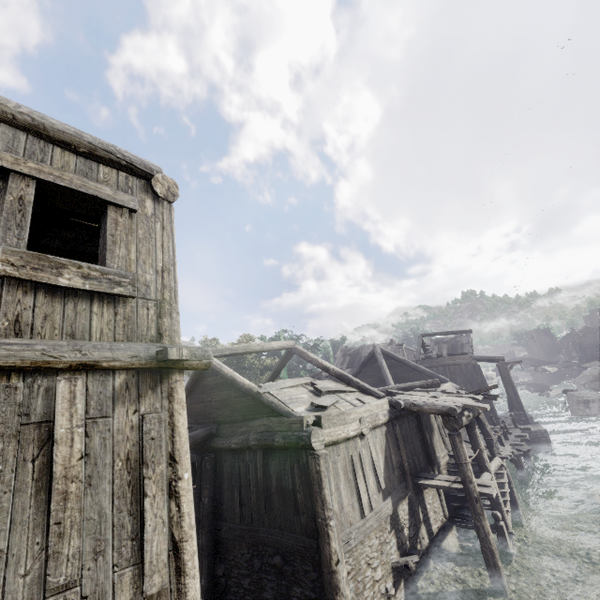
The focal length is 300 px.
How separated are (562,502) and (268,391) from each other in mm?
14289

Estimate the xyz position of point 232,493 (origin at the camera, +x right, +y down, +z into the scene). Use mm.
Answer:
(-2159, 6236, 9664)

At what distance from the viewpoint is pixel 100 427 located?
300cm

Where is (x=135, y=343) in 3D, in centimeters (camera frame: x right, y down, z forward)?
(-189, 50, 345)

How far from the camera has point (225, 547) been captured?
30.7 feet

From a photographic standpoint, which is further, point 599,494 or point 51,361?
point 599,494

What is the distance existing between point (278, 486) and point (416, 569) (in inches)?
225

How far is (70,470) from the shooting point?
2691 millimetres

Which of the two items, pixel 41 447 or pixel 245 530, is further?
pixel 245 530

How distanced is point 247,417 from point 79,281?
7.96 metres

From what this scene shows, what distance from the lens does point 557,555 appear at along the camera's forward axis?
33.3ft

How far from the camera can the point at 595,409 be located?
2934 cm

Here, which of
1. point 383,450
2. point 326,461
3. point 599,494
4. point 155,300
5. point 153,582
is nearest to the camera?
point 153,582

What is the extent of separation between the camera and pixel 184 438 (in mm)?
3494

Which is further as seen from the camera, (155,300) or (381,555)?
(381,555)

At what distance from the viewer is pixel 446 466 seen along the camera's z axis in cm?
1395

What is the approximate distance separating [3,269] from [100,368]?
1.29m

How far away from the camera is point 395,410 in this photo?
39.1ft

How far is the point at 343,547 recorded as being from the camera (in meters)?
7.58

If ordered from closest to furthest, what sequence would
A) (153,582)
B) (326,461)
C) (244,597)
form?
(153,582) → (326,461) → (244,597)

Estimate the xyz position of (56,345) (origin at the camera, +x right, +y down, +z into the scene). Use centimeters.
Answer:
(-236, 44, 291)

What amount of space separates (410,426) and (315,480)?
21.6ft

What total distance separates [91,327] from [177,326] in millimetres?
937
